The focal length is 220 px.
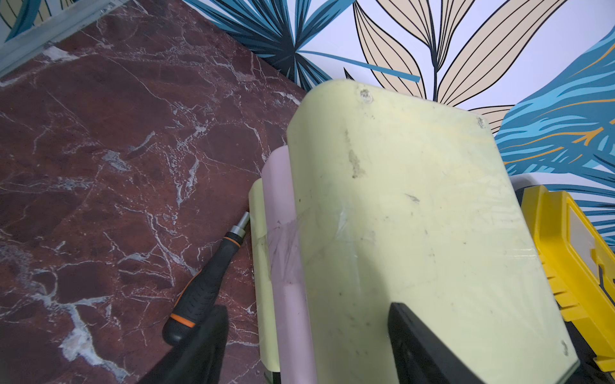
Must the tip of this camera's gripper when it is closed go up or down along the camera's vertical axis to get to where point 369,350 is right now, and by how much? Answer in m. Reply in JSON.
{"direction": "down", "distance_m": 0.018}

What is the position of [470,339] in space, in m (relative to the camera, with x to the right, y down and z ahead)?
(0.085, 0.072, 0.111)

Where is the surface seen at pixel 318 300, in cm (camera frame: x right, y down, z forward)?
(0.7, 5.7, 12.1)

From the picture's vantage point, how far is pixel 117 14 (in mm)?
326

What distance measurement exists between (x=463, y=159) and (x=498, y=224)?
5.1cm

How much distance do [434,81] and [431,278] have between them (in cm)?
36.6

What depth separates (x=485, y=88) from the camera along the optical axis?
35.2 centimetres

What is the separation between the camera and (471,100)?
14.63 inches

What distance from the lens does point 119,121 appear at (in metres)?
0.281

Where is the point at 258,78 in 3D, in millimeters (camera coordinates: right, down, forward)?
(-91, -196, 402)

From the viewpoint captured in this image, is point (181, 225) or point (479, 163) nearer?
point (479, 163)

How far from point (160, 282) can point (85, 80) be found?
0.867 feet

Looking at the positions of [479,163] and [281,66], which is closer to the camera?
[479,163]

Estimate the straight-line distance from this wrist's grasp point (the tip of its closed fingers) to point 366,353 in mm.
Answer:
34

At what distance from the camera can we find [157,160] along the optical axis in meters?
0.286

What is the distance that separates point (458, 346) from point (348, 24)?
0.391 metres

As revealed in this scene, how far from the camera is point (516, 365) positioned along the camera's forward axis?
12.3 centimetres

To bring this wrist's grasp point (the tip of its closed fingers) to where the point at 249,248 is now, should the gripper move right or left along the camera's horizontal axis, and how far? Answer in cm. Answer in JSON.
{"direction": "left", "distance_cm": 8.0}

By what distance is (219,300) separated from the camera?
0.873 feet

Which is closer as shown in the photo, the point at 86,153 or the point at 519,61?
the point at 86,153

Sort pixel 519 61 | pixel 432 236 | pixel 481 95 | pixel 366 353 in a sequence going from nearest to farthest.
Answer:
1. pixel 366 353
2. pixel 432 236
3. pixel 519 61
4. pixel 481 95

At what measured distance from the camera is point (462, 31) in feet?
0.994

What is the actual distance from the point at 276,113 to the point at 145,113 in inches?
7.71

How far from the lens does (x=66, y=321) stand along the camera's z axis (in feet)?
0.682

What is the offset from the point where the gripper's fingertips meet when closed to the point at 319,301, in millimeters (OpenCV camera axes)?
(7, 7, 25)

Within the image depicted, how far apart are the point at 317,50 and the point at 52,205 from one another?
0.410 meters

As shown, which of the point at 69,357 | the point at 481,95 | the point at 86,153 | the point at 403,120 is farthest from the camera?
the point at 481,95
